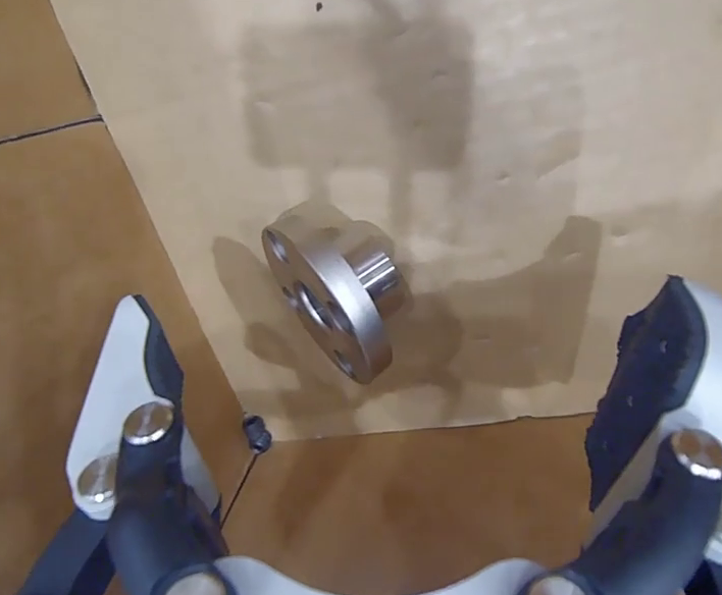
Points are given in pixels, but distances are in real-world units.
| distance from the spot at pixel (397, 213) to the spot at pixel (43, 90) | 0.11 meters. |
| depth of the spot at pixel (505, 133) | 0.14 meters. |
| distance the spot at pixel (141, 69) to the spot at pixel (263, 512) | 0.16 meters. |
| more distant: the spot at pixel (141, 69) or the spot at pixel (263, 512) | The spot at pixel (263, 512). |
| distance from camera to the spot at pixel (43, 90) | 0.14 meters. |
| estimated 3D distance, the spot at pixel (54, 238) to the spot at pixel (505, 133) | 0.13 meters. |
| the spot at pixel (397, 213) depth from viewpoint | 0.16 meters. |
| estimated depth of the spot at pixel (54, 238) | 0.14 meters. |
